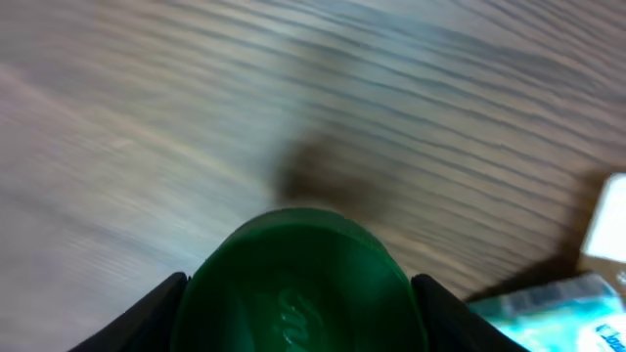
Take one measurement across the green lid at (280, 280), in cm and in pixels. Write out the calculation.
Actual span ≈ 5.7 cm
Edge pixels: (191, 280), (407, 280)
Apparent span = 407 − 191 = 216 px
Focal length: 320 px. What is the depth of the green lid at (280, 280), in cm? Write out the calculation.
Distance = focal length × actual span / apparent span = 320 × 5.7 / 216 = 8.4 cm
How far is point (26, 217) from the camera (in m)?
0.20
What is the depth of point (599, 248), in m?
0.16
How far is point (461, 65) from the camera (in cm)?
16.0
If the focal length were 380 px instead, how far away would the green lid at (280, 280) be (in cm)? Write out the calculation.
Distance = focal length × actual span / apparent span = 380 × 5.7 / 216 = 10.0 cm
